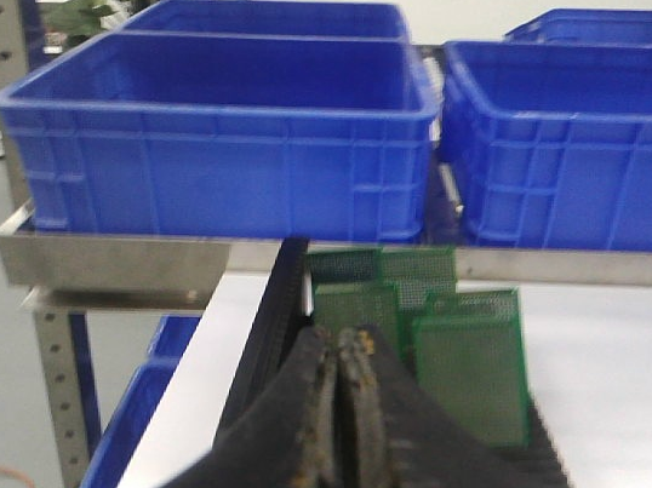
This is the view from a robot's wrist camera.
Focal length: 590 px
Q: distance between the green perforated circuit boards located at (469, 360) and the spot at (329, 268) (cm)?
approx 14.8 centimeters
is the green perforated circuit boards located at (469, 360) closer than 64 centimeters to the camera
yes
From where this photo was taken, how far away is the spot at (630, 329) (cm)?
Somewhere near 53.6 centimeters.
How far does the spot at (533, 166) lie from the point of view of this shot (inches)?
22.5 inches from the camera.
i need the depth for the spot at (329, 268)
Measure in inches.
The camera is 18.1 inches from the spot at (329, 268).
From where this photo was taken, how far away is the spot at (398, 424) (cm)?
The camera is 8.2 centimeters from the spot at (398, 424).
